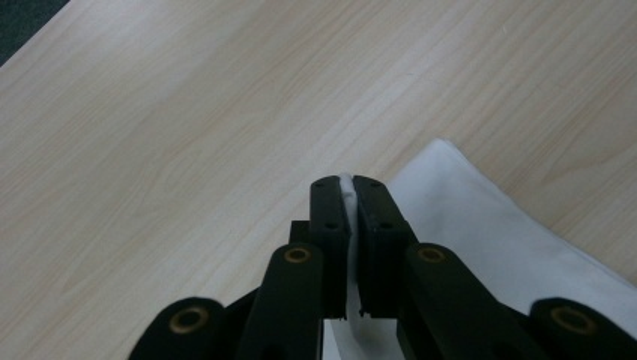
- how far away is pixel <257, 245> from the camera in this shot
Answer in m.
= 0.213
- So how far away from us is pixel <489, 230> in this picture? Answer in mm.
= 197
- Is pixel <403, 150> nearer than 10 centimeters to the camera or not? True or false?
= false
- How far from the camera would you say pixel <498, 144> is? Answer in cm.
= 20.6
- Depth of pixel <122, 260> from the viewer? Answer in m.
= 0.221
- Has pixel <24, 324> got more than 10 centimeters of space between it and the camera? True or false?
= true
